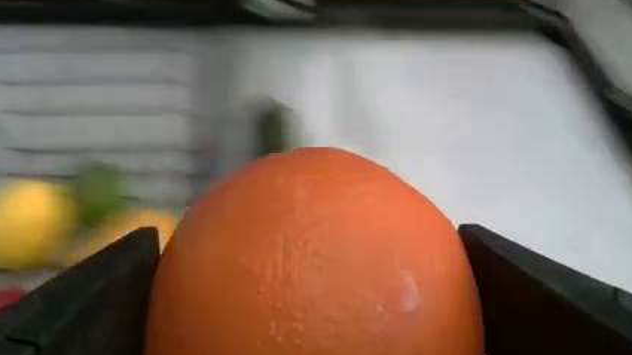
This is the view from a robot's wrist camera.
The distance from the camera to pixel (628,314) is 2.8 inches.
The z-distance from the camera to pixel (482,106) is 18.1 inches.
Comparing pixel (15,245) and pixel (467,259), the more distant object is pixel (15,245).
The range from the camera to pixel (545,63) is 19.9 inches.
